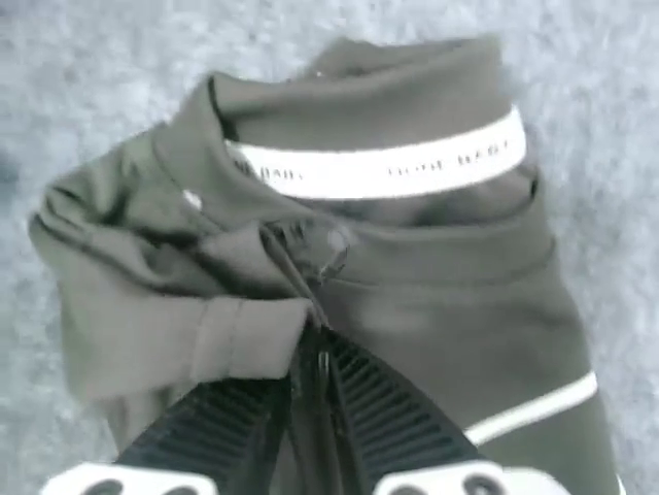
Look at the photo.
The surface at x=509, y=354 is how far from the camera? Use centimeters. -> About 13.0 centimeters
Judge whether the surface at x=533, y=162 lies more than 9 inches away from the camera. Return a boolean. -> False
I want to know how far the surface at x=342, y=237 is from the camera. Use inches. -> About 4.8 inches
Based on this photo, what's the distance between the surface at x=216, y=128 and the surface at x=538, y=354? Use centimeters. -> About 10.5 centimeters
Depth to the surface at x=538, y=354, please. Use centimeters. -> About 13.1 centimeters
